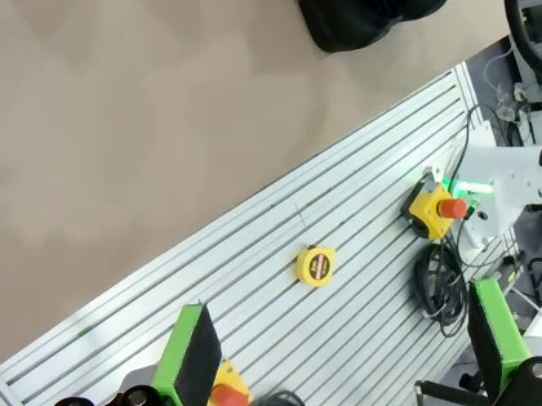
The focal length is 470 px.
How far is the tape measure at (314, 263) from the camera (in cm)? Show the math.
Real span ≈ 5.6 cm
Endpoints: (312, 285), (317, 248)
Apparent span = √((317 - 312)² + (285 - 248)²) = 37 px
Distance = focal length · real span / apparent span = 470 · 5.6 / 37 = 71.1 cm
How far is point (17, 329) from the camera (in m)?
0.319
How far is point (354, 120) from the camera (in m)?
0.580
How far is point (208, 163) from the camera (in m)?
0.452
